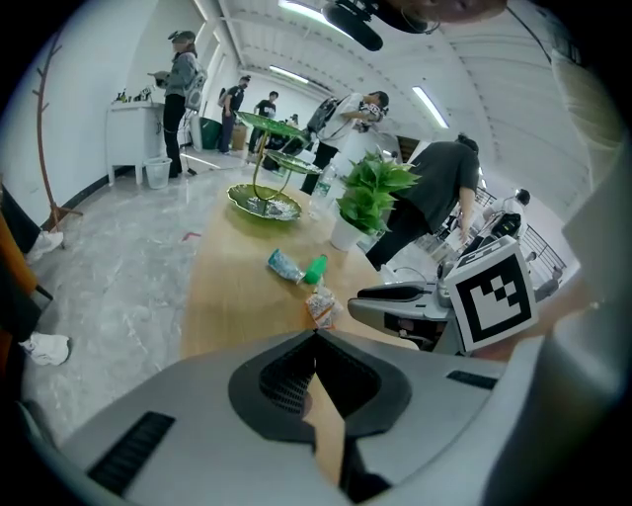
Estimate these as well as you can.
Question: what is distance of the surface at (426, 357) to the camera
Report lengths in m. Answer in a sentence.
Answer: The range from the camera to the surface at (426, 357) is 0.056 meters.

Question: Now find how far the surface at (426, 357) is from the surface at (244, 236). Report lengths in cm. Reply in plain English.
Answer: Straight-line distance, the surface at (244, 236) to the surface at (426, 357): 37.8 centimeters.

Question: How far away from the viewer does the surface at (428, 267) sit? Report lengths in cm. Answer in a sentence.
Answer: Along the camera's viewing axis, the surface at (428, 267) is 236.8 centimeters out.

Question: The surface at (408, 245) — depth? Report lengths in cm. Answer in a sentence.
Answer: The distance from the camera to the surface at (408, 245) is 276.9 centimeters.

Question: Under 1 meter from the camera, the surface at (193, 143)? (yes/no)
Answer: No.

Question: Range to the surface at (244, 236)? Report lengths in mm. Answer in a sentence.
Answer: The surface at (244, 236) has a depth from the camera of 343 millimeters.

